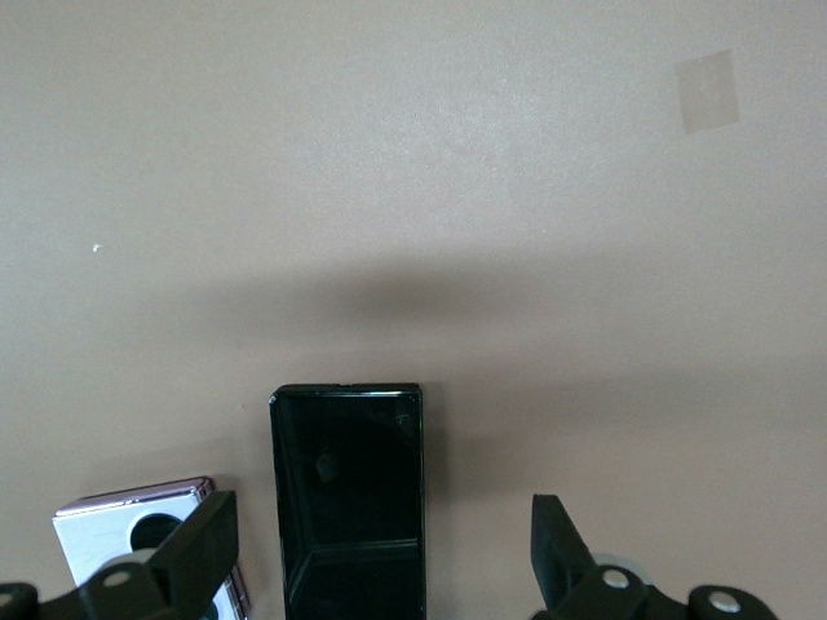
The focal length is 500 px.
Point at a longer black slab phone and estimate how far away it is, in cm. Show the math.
Location: (345, 439)
Endpoints: (278, 503), (423, 501)
Apparent size = √((423 − 278)² + (503 − 501)²) = 145 px
Real size ≈ 6.9 cm
Depth = focal length × real size / apparent size = 500 × 6.9 / 145 = 23.8 cm
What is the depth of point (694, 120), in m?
0.213
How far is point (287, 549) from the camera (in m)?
0.242
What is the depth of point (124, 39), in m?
0.211
